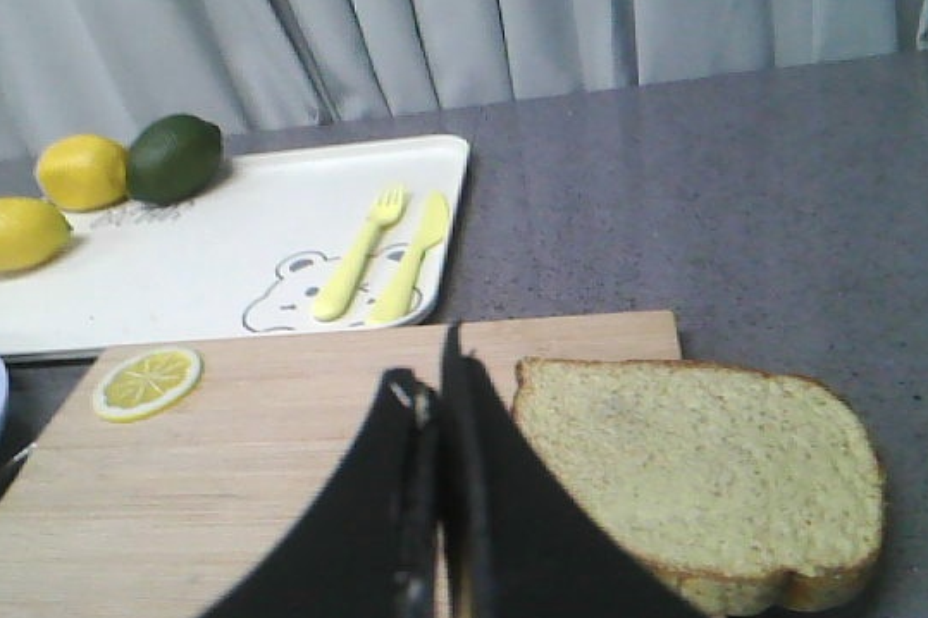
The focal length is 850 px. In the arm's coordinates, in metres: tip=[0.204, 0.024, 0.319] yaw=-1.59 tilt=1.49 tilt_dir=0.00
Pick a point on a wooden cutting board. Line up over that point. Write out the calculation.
Wooden cutting board: at (128, 525)
Going straight down, the gripper lands: below the image
Error right in the image ≈ -0.179 m
Error up in the image ≈ 0.190 m
Image right, in the arm's axes = (cos(yaw), sin(yaw)) = (cos(-1.59), sin(-1.59)) = (-0.019, -1.000)
Image up, in the arm's axes = (-sin(yaw), cos(yaw)) = (1.000, -0.019)
Move = error right · image right + error up · image up = -0.179 · (-0.019, -1.000) + 0.190 · (1.000, -0.019) = (0.193, 0.175) m
Target = tip + move = (0.204, 0.024) + (0.193, 0.175) = (0.397, 0.199) m
Distance to move = √(0.193² + 0.175²) = 0.261 m
Lined up before the move (within 0.02 m)? 0.261 ≥ 0.02, so no
